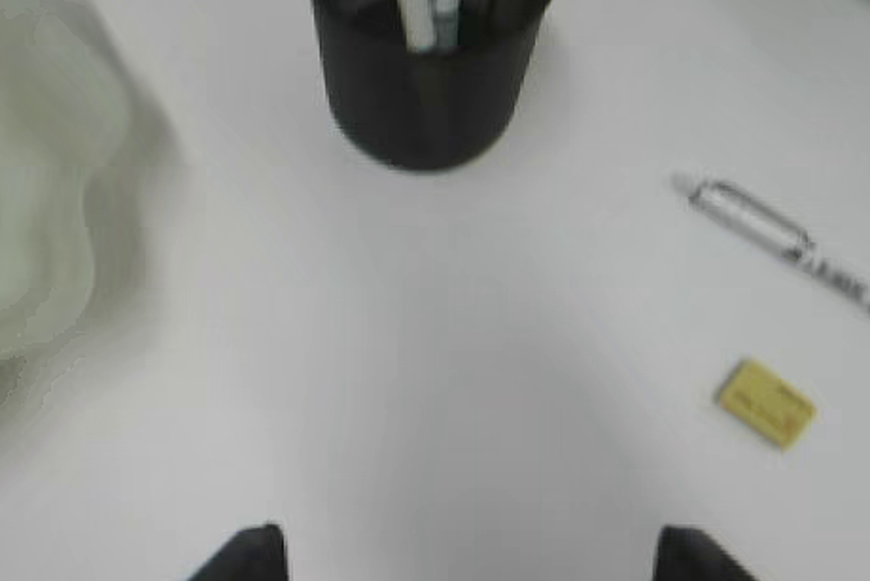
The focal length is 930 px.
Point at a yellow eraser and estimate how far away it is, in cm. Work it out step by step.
Position in the image: (757, 396)
Opposite edges: (731, 378), (802, 428)
Size in pixels = √((802 - 731)² + (428 - 378)²) = 87 px
Real size ≈ 3.2 cm
Depth = focal length · real size / size in pixels = 930 · 3.2 / 87 = 34.2 cm
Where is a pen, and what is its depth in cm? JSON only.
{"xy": [715, 197], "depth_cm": 36.9}
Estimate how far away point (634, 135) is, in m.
0.379
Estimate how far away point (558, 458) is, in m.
0.355
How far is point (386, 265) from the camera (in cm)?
36.4
